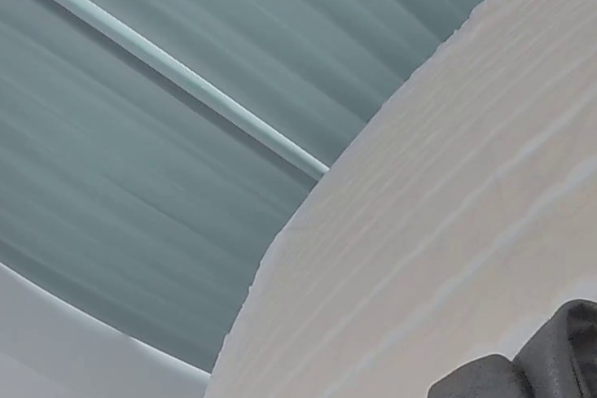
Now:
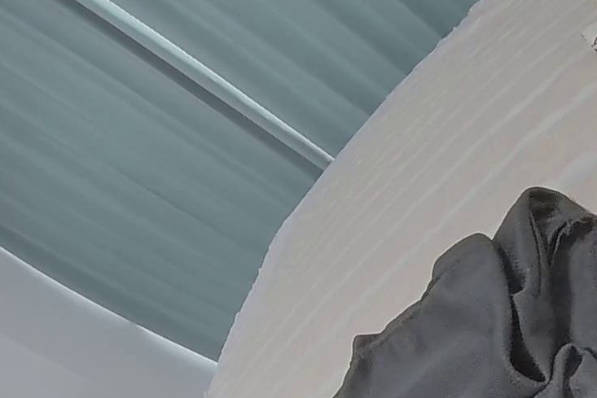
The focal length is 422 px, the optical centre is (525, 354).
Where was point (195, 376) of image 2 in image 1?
[189, 388]
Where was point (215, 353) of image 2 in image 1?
[208, 368]
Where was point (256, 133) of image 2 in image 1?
[249, 141]
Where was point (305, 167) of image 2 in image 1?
[299, 178]
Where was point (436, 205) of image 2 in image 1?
[432, 269]
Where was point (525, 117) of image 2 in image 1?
[546, 159]
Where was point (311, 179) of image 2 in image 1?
[304, 191]
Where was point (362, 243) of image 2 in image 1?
[346, 296]
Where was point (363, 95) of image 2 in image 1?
[362, 103]
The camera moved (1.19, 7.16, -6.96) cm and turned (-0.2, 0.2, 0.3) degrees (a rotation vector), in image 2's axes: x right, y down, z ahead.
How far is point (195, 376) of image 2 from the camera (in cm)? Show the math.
Match in image 1: (189, 388)
Lens distortion: too large to triangulate
Estimated depth: about 211.0 cm
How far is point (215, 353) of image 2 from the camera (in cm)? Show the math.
Match in image 1: (208, 368)
Lens distortion: too large to triangulate
Estimated depth: about 223.8 cm
